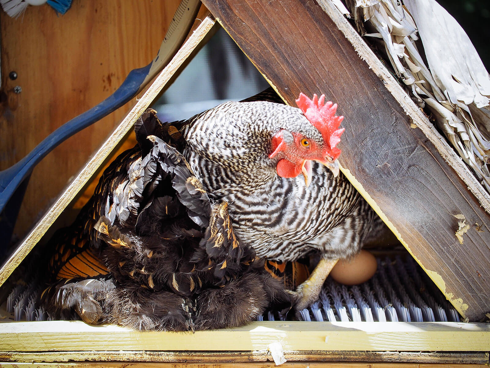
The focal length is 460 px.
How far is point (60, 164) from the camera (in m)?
0.57
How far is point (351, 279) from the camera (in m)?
0.53
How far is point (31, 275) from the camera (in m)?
0.50
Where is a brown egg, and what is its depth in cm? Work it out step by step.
Pixel: (355, 269)
Edge pixels: (332, 277), (376, 261)
Size in the image = √((376 - 332)² + (277 - 261)²) = 47 px
Real size ≈ 5.4 cm
Distance from the camera = focal length · real size / size in the image = 460 · 5.4 / 47 = 52.9 cm
